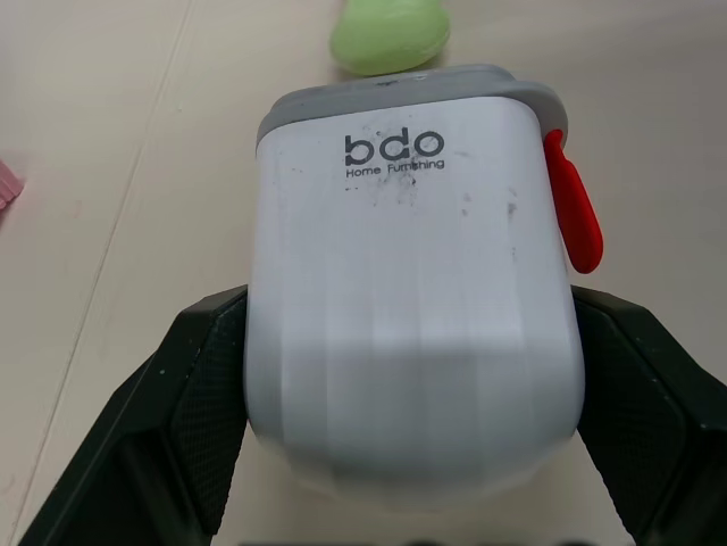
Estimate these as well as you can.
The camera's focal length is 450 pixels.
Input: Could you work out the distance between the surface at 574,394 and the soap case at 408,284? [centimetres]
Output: ~3.1 centimetres
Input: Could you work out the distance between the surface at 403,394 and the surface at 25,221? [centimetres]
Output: ~21.9 centimetres
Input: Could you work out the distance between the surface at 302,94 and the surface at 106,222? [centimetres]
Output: ~13.2 centimetres
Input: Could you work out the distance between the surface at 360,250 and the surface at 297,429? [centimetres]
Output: ~3.1 centimetres
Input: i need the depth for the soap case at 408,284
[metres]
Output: The soap case at 408,284 sits about 0.074 metres away.
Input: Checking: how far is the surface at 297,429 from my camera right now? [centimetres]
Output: Its depth is about 7.1 centimetres.
